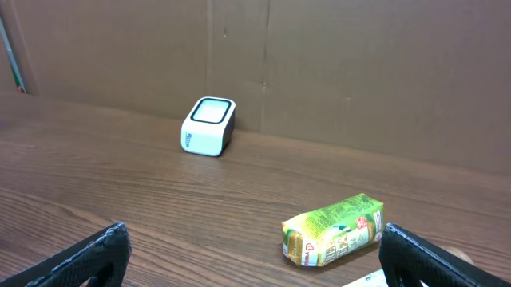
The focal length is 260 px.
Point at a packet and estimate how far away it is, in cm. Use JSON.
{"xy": [329, 231], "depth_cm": 29.6}
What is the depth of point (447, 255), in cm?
6.8
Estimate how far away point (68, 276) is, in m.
0.065
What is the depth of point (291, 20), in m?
0.540
